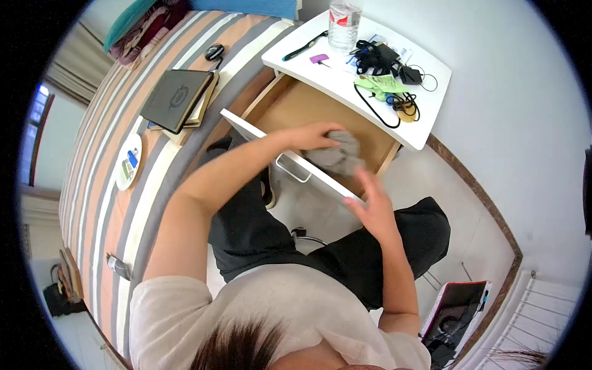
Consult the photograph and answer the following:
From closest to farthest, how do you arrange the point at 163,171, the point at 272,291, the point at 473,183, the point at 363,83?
the point at 272,291
the point at 363,83
the point at 163,171
the point at 473,183

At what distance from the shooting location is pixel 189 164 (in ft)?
1.507

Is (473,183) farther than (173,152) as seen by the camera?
Yes

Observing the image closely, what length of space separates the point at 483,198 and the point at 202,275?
4.335ft

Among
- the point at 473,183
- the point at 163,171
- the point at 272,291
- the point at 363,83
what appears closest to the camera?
the point at 272,291

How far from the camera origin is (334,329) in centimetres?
20.0

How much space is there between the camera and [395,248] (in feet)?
1.086

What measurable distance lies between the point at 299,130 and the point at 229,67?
362 mm

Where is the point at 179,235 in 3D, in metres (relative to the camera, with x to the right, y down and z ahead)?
(-0.190, 0.063, 0.223)

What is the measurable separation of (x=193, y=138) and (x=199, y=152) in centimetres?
4.9

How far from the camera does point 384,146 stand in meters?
0.512

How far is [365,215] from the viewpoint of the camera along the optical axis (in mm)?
341

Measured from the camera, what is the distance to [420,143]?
1.221 ft

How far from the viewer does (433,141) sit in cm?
80.2

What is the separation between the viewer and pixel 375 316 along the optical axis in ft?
1.254

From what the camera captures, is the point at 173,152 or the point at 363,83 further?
the point at 173,152

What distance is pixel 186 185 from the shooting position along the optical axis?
0.252 m

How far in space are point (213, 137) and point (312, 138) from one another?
0.319 m

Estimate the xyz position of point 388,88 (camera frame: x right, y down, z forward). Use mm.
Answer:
(180, -234, 353)

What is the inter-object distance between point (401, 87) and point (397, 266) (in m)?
0.411

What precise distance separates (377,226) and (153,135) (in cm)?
70.2

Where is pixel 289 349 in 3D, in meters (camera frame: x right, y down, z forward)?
(-0.021, 0.165, 0.145)
